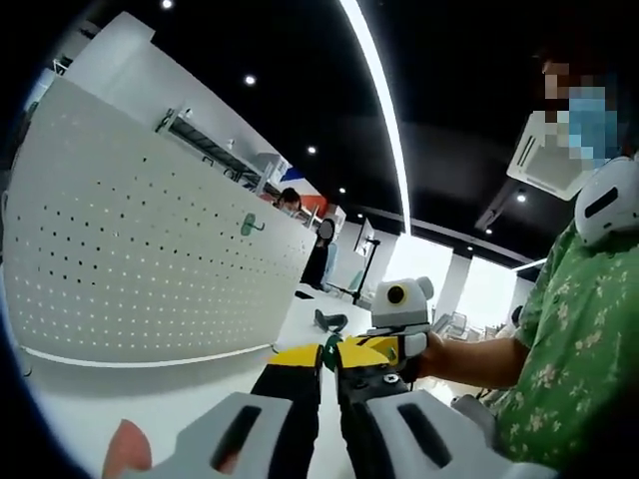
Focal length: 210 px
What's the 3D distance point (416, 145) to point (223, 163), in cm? A string stretched from point (416, 145) to point (223, 163) would measure 275.9 cm.
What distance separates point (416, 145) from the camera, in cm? The camera sees point (416, 145) at a depth of 253.8 cm.
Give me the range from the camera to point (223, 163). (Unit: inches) The camera is separated from point (223, 163) by 102.9 in.
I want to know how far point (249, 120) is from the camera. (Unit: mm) Seen from the camera, point (249, 120) lies at a depth of 2707 mm.
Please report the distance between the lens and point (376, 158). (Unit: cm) Point (376, 158) lies at roughly 327.6 cm from the camera.
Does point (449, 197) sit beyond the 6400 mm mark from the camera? No
